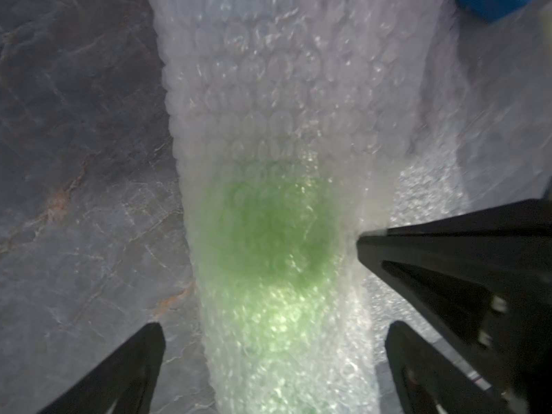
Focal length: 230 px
<question>I'd like the distance from the camera to the point at (213, 385).</question>
<answer>About 8.2 inches</answer>
<question>depth from camera for the point at (16, 168)</question>
<answer>About 5.5 inches</answer>
<question>Camera-wise, the point at (123, 183) or the point at (196, 354), which is closer?</question>
<answer>The point at (123, 183)</answer>
<question>What is the Euclidean distance between the point at (16, 168) and the point at (123, 183)?</question>
<answer>About 2.4 inches</answer>
